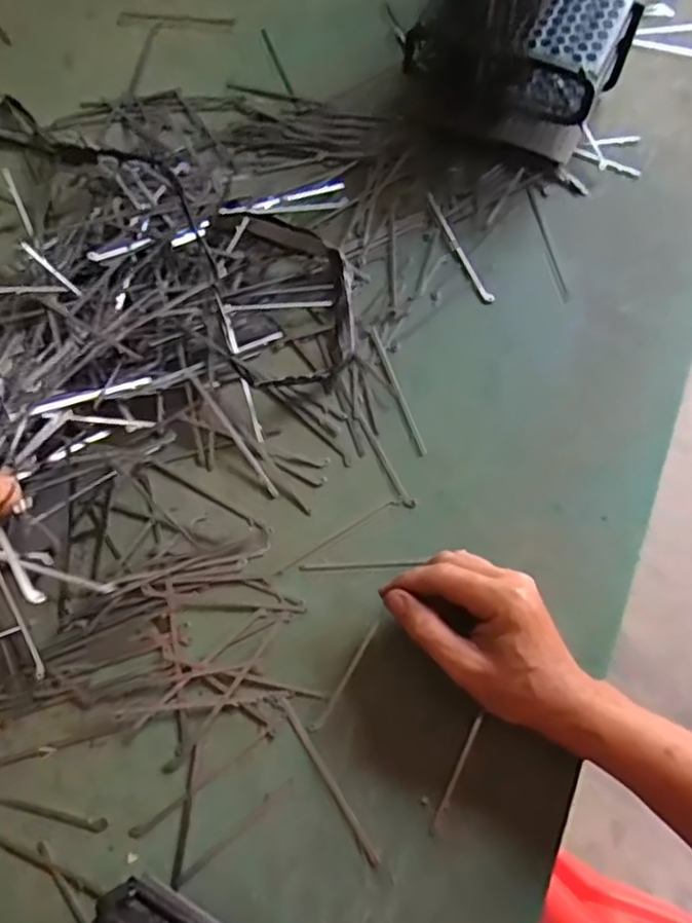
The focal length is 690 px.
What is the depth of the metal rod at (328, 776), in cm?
41.0
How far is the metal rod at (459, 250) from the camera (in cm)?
54.3
